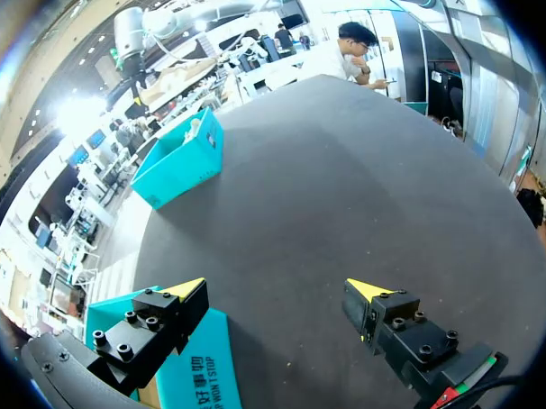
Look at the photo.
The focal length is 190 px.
Q: From the viewpoint of this shot, is the spot at pixel 177,269 under 24 in away? Answer yes or no.
A: yes
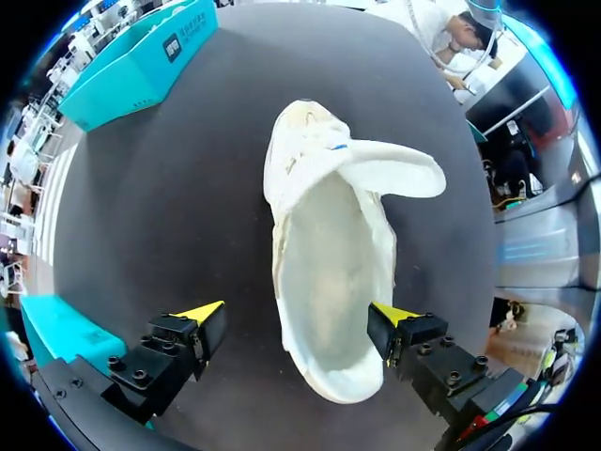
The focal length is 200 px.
Q: From the viewpoint of this shot, is the spot at pixel 350,119 under 4 in away? Answer yes or no.
A: no
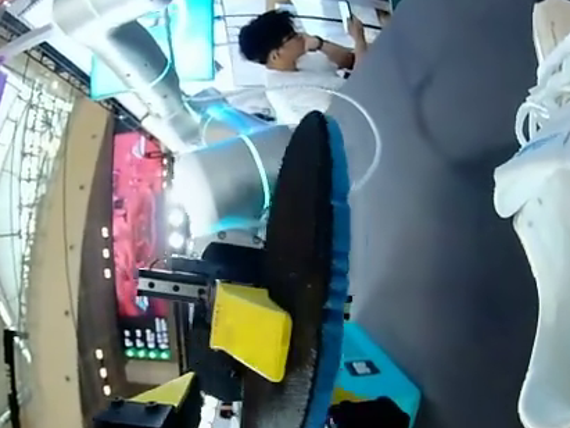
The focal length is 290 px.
Q: From the viewpoint of this shot, is the spot at pixel 22,341 under 99 in away? Answer yes or no.
A: no
